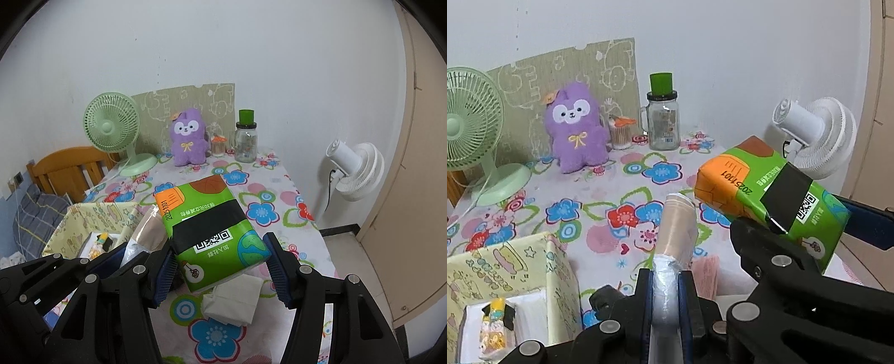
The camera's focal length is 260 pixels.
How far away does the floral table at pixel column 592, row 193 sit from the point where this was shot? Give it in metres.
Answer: 0.502 m
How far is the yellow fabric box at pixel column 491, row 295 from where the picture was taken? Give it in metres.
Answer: 0.262 m
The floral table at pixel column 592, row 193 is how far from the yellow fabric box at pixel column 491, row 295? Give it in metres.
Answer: 0.283 m
